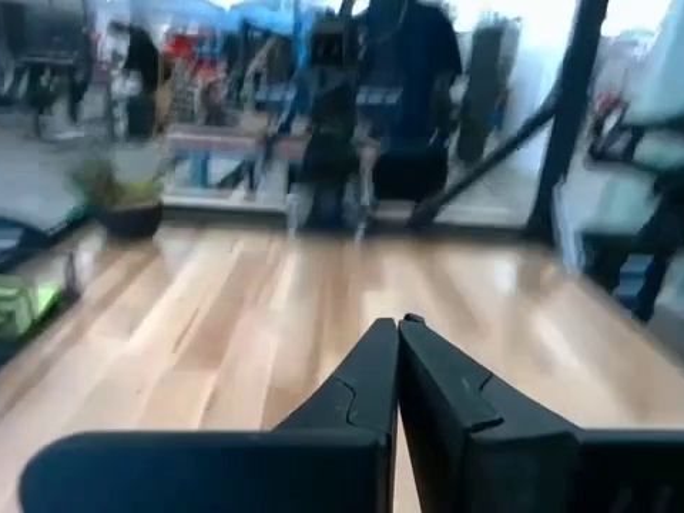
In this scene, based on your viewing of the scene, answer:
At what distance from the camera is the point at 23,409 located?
34.5cm

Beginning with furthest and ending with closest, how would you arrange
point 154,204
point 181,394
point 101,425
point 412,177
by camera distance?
point 412,177 → point 154,204 → point 181,394 → point 101,425

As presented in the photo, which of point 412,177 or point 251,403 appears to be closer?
point 251,403

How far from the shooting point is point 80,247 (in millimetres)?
643

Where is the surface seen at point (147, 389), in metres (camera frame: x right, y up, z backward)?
(-0.156, -0.107, -0.375)

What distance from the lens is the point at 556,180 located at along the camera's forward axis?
730 mm

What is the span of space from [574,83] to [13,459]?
78.2cm

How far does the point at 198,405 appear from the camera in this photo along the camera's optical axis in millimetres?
362

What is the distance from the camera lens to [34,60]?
432.0cm

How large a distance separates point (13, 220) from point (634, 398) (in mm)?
730

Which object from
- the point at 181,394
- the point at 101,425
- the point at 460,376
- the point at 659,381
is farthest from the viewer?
the point at 659,381

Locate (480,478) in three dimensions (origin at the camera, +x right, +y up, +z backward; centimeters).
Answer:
(1.7, -2.7, -5.5)

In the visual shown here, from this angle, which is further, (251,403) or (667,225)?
(667,225)

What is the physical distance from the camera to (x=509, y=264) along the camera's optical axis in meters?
0.706

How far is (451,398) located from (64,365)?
421mm

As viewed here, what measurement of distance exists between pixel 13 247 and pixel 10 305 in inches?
8.48

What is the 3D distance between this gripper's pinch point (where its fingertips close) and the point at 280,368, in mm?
324

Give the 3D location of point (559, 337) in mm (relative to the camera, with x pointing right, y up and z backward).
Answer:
(242, -89, -501)

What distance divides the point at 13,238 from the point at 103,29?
4540mm

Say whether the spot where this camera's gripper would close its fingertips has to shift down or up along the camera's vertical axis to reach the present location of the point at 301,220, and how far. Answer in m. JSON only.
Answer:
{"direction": "up", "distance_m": 0.079}

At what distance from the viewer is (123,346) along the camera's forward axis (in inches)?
16.86

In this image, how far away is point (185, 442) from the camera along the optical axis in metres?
0.035

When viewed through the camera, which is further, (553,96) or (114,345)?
(553,96)

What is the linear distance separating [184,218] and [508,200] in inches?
21.51

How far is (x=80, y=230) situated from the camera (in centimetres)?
70.1

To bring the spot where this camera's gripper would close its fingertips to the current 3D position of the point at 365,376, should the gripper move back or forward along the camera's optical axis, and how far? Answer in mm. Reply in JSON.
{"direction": "back", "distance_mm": 35}

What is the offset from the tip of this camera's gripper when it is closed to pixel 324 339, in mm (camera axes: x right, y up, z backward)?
(-32, -63, -355)
